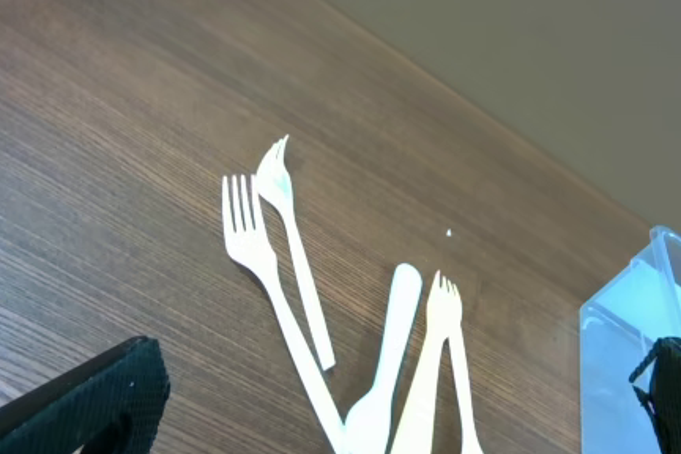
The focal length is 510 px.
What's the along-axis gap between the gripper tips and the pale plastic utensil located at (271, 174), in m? Something like 0.244 m.
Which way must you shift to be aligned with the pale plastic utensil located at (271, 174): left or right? The pale plastic utensil located at (271, 174)? left.
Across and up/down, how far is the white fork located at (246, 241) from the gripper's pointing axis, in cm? In gripper coordinates, pointing the fingers straight at the white fork located at (246, 241) calls for a shift of 9.6 cm to the left and 9.2 cm down.
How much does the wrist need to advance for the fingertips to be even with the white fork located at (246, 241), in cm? Roughly 18.3 cm.
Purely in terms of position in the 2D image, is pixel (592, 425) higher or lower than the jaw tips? In the 2D image, pixel (592, 425) appears lower than the jaw tips.
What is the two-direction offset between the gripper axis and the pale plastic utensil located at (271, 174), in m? It's 0.094 m to the left and 0.077 m down in the gripper's frame.
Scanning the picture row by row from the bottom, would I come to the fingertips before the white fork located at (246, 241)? Yes.
